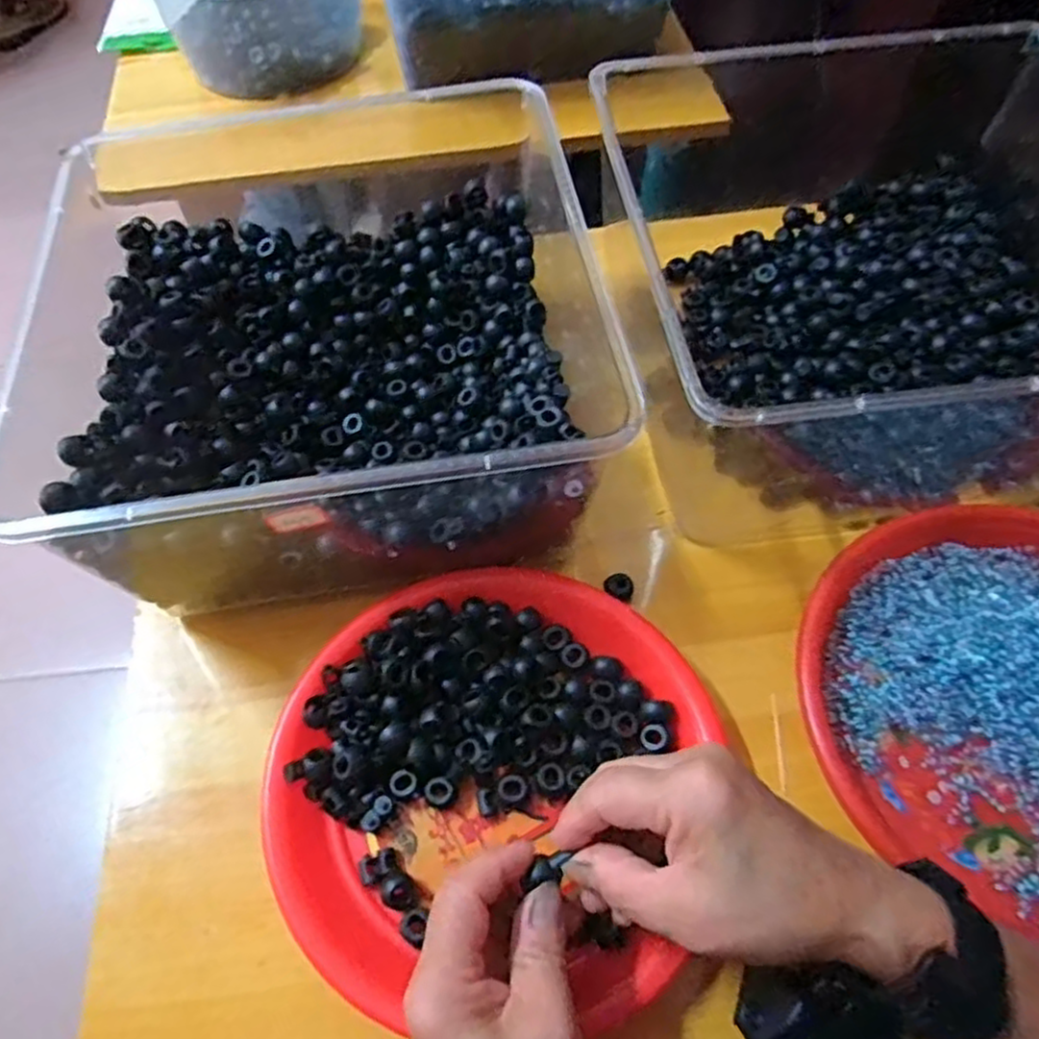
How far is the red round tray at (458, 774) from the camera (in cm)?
37.3
